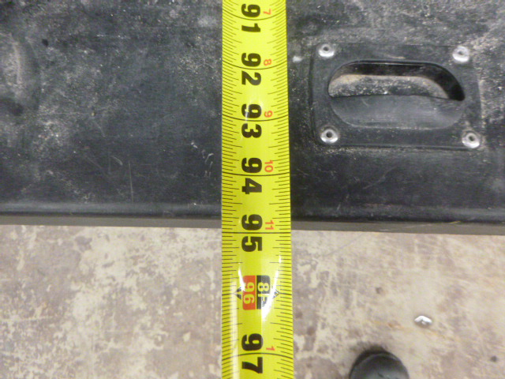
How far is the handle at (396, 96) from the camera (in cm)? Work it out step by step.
Edges: (328, 91), (464, 97)
Real size ≈ 7.0 cm
Size in the image = √((464 - 328)² + (97 - 91)²) = 136 px
Focal length ≈ 360 px
Depth = focal length · real size / size in the image = 360 · 7.0 / 136 = 18.5 cm
